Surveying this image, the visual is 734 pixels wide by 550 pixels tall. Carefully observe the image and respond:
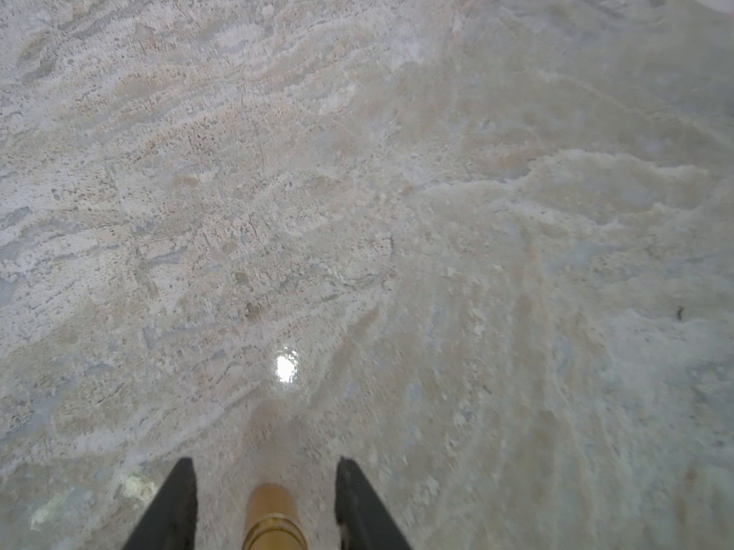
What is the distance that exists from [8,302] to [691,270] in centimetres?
28.9

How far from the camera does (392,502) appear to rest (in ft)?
0.51

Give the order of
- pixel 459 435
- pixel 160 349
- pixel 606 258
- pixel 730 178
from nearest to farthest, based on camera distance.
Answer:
1. pixel 160 349
2. pixel 459 435
3. pixel 606 258
4. pixel 730 178

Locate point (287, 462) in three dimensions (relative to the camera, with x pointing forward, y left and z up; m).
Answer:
(0.147, 0.031, -0.065)

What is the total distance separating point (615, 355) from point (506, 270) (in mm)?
53

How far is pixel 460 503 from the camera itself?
0.16 m

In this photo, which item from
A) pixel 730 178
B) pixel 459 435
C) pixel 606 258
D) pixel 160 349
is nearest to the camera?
pixel 160 349

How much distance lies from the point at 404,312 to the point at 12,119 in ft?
0.61

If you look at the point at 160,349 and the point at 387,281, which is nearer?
the point at 160,349

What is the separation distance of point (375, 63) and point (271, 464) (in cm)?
17.2

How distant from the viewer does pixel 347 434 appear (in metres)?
0.15

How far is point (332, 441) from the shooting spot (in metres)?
0.15

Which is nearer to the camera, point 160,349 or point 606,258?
point 160,349

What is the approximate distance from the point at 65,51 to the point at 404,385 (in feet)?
0.67

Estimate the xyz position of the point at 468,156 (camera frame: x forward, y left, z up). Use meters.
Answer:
(0.193, -0.043, 0.051)

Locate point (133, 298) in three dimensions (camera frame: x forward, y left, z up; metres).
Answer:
(0.139, 0.093, -0.009)

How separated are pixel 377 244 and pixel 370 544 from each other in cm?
11.6

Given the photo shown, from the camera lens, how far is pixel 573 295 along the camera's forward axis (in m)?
0.19

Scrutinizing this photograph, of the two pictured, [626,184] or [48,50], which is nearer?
[48,50]

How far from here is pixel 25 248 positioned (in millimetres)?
130

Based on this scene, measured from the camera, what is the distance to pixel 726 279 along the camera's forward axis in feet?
0.70

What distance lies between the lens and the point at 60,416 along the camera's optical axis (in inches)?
4.92

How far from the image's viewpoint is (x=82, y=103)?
0.15 meters
